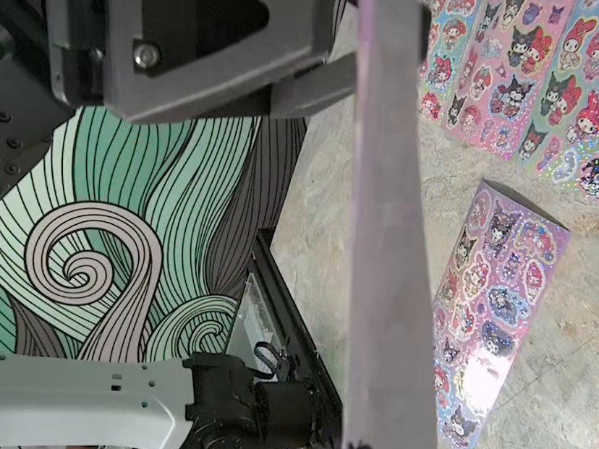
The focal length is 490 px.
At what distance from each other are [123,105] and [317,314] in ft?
1.445

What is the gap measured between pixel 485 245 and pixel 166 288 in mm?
577

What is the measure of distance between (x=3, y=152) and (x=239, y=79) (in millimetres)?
178

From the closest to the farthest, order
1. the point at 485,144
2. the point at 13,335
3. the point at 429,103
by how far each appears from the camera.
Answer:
the point at 485,144 → the point at 429,103 → the point at 13,335

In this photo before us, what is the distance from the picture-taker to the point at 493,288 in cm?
32.9

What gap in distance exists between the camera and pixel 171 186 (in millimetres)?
719

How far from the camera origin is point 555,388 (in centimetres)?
28.3

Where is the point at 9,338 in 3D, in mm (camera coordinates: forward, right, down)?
(761, -425, 153)

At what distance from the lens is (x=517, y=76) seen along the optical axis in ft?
1.056

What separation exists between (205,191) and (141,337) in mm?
264

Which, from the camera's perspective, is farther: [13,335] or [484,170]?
[13,335]

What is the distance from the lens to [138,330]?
2.694ft

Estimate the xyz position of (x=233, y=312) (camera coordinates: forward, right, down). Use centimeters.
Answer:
(85.8, -10.8, 13.8)

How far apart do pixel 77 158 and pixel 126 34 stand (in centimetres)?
56.5

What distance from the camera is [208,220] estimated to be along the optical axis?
759 mm

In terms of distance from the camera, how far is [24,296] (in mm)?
736

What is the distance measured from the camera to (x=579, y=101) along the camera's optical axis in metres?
0.277

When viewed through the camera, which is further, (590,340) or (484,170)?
(484,170)

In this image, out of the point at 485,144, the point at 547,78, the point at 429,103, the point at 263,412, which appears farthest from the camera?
the point at 263,412

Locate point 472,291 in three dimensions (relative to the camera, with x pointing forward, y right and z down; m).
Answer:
(0.344, 0.125, 0.044)

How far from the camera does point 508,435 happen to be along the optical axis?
310mm

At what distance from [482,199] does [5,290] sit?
67.3 cm

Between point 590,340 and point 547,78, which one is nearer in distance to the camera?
point 590,340
